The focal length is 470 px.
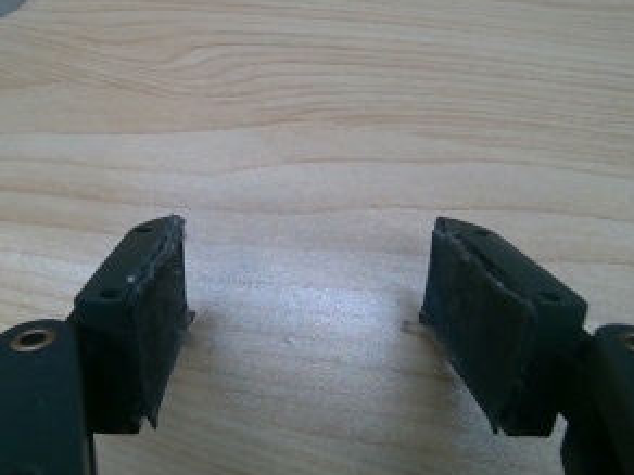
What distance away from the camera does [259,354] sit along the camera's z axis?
4.16 inches

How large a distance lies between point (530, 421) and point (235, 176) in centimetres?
9.0

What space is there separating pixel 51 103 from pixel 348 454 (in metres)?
0.133

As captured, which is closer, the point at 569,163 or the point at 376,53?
the point at 569,163

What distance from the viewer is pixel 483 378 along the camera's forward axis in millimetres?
79

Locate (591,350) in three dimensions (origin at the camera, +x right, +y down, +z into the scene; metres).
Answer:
(0.037, 0.015, 0.068)

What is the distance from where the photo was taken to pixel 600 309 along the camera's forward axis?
0.383 feet

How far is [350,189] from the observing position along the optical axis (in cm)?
13.0

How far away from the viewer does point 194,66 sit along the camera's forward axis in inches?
5.99

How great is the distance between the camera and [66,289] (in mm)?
110

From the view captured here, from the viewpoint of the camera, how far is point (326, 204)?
127 mm

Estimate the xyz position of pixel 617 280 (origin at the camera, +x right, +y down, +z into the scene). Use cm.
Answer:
(7.2, 1.0, 12.1)

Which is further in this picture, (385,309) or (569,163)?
(569,163)

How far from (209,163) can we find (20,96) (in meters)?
0.070

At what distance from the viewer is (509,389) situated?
7.3 centimetres

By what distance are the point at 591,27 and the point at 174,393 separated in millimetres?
178

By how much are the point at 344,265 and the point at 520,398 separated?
0.054 meters

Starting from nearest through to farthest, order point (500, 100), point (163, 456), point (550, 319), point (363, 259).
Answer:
point (550, 319), point (163, 456), point (363, 259), point (500, 100)

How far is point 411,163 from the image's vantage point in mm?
136

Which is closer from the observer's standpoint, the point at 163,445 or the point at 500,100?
the point at 163,445

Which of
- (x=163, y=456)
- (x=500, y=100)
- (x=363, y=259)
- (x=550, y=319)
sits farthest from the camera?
(x=500, y=100)

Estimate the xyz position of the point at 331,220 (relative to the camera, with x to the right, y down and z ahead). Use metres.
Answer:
(0.003, -0.005, 0.125)

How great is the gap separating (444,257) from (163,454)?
68 mm
